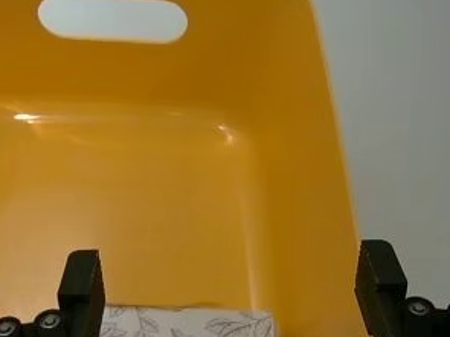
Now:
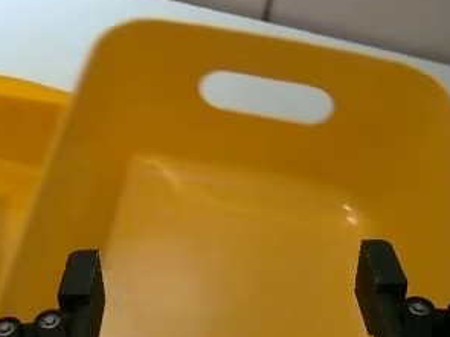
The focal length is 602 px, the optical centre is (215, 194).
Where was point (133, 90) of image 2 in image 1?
out of view
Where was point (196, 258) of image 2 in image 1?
[66, 204]
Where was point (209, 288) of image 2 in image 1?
[84, 235]
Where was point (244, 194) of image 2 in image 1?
[113, 129]
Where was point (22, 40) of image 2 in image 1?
out of view
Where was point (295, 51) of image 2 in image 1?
out of view
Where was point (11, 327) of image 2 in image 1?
on the gripper
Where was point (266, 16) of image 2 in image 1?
out of view
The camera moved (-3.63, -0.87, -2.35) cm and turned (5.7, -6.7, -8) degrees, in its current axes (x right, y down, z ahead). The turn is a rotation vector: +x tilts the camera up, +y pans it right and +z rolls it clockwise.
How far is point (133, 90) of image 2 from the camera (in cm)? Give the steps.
Match in image 1: out of view, so can't triangulate
Depth ≈ 36.5 cm
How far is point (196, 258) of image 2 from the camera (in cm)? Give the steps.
Match in image 1: (66, 204)
Lens distortion: small
With the camera's turn undone = (66, 204) rotated by (-5.7, 6.7, 8) degrees = (134, 247)
Shift in x = 134 - 196 = -62 px
Pixels from centre = 134 - 215 = -81 px
Depth = (focal length × move right - pixels from centre × move ahead) / shift = (602 × (-3.63) - (-81) × (-2.35)) / (-62) = (-2185.26 - 190.35) / (-62) = -2375.61 / (-62) = 38.3 cm
